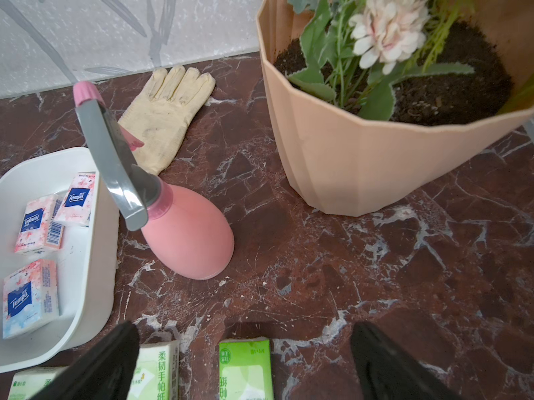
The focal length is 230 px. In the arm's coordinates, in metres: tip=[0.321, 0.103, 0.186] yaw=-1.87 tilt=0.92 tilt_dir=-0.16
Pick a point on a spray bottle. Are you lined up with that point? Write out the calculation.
Spray bottle: pixel (187, 239)
Spot straight below the gripper: (274, 320)
Error right in the image: about -0.066 m
Error up in the image: about 0.061 m
Image right, in the arm's axes = (cos(yaw), sin(yaw)) = (cos(-1.87), sin(-1.87)) = (-0.295, -0.956)
Image up, in the arm's axes = (-sin(yaw), cos(yaw)) = (0.956, -0.295)
Move = error right * image right + error up * image up = -0.066 * (-0.295, -0.956) + 0.061 * (0.956, -0.295) = (0.078, 0.045) m
New position = tip + move = (0.321, 0.103) + (0.078, 0.045) = (0.399, 0.148) m
Distance to move = sqrt(0.078^2 + 0.045^2) = 0.090 m
Lined up (within 0.02 m)? 0.090 >= 0.02, so no
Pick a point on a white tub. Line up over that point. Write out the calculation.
White tub: pixel (97, 242)
Spot straight below the gripper: (274, 320)
Error right in the image: about -0.204 m
Error up in the image: about 0.078 m
Image right, in the arm's axes = (cos(yaw), sin(yaw)) = (cos(-1.87), sin(-1.87)) = (-0.295, -0.956)
Image up, in the arm's axes = (-sin(yaw), cos(yaw)) = (0.956, -0.295)
Move = error right * image right + error up * image up = -0.204 * (-0.295, -0.956) + 0.078 * (0.956, -0.295) = (0.135, 0.172) m
New position = tip + move = (0.321, 0.103) + (0.135, 0.172) = (0.456, 0.275) m
Distance to move = sqrt(0.135^2 + 0.172^2) = 0.219 m
Lined up to begin with (within 0.02 m)? 0.219 >= 0.02, so no
